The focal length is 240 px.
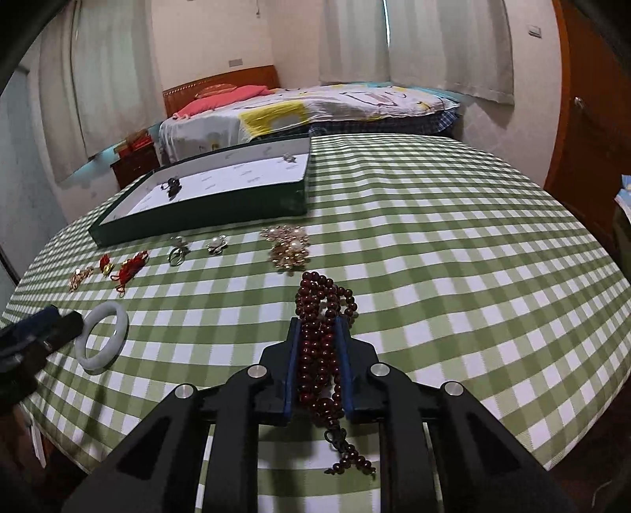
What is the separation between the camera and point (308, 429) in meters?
0.094

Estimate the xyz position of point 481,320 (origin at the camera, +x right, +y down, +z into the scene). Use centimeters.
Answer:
(10.2, 3.5, 12.4)

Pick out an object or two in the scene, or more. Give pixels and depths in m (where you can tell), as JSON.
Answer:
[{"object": "green checked tablecloth", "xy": [454, 276], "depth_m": 0.153}, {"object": "tray", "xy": [204, 220], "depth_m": 0.232}, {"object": "bangle", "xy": [101, 336]}]

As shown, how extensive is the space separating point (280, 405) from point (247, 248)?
15.6 centimetres

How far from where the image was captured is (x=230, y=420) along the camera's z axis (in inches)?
2.14

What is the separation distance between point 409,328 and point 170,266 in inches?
8.09

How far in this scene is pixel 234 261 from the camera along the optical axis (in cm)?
19.0

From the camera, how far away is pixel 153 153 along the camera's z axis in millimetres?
1632

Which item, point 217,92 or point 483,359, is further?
point 217,92

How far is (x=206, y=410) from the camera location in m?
0.062

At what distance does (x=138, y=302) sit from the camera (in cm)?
16.5

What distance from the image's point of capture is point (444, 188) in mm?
255

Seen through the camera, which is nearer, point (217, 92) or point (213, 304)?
point (213, 304)

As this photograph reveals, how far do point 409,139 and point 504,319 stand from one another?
48.0cm

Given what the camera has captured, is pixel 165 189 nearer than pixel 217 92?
Yes

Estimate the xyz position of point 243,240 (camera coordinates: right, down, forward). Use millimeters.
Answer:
(-68, -22, 211)

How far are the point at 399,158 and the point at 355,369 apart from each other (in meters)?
0.343

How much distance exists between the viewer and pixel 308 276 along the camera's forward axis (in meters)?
0.152
